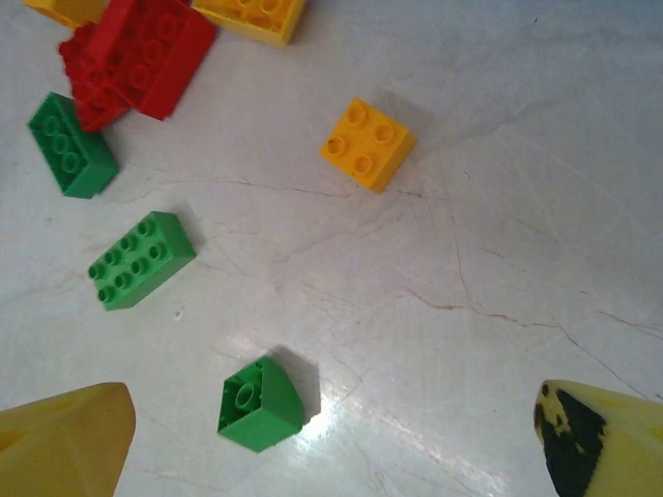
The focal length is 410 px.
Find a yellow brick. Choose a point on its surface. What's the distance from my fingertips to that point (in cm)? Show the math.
Where the fingertips would meet: at (333, 403), depth ≈ 9.3 cm
Yellow brick: at (369, 145), depth ≈ 18.3 cm
Forward = object depth - fingertip depth = 18.3 - 9.3 = 9.0 cm
Right of the fingertips ≈ 1.8 cm
Down from the fingertips ≈ -8.2 cm
Distance = sqrt(forward^2 + right^2 + down^2) = sqrt(9.0^2 + 1.8^2 + (-8.2)^2) = 12.3 cm
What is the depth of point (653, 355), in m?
0.157
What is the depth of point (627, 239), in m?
0.161
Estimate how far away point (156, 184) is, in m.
0.256
